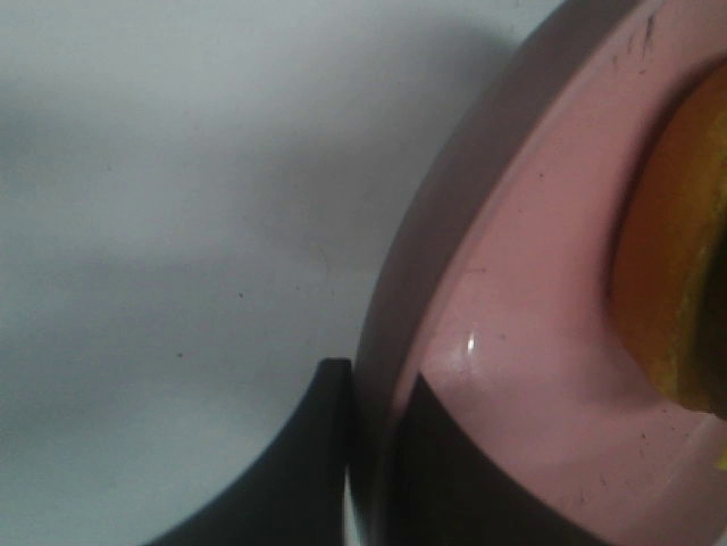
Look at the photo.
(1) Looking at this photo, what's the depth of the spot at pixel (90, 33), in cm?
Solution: In this image, the depth of the spot at pixel (90, 33) is roughly 16.7 centimetres.
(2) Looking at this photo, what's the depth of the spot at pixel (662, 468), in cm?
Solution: In this image, the depth of the spot at pixel (662, 468) is roughly 15.6 centimetres.
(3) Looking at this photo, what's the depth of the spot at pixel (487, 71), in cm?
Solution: In this image, the depth of the spot at pixel (487, 71) is roughly 25.7 centimetres.
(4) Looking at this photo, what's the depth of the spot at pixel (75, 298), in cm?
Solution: In this image, the depth of the spot at pixel (75, 298) is roughly 19.6 centimetres.
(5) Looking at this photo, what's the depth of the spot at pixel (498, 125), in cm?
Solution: In this image, the depth of the spot at pixel (498, 125) is roughly 7.8 centimetres.
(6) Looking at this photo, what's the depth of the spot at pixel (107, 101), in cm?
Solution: In this image, the depth of the spot at pixel (107, 101) is roughly 17.7 centimetres.
